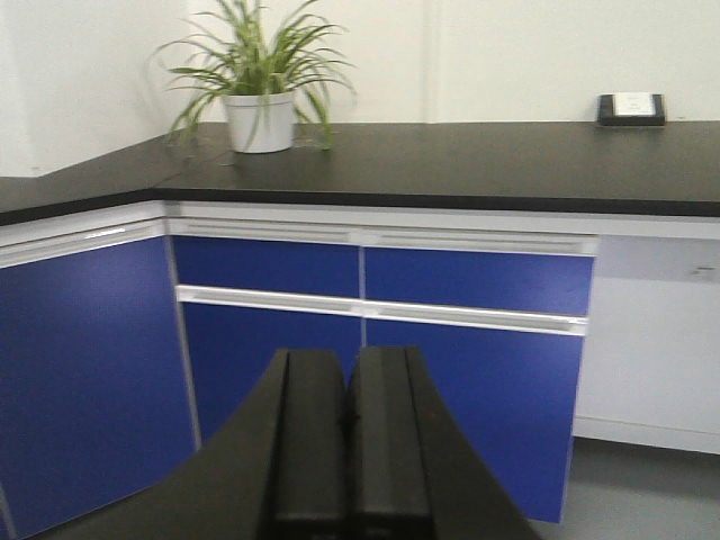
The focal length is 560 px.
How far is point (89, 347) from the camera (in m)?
1.056
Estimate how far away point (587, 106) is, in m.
1.451
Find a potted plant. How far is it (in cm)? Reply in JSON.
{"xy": [271, 81], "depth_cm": 117.9}
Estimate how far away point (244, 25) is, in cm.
122.5
